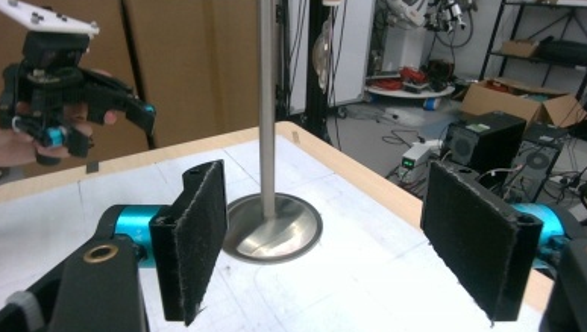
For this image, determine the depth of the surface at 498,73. 2950mm
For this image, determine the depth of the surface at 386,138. 2269mm
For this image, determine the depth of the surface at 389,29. 2943mm
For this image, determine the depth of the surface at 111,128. 1794mm
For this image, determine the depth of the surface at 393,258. 398mm
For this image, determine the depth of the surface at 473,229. 76mm
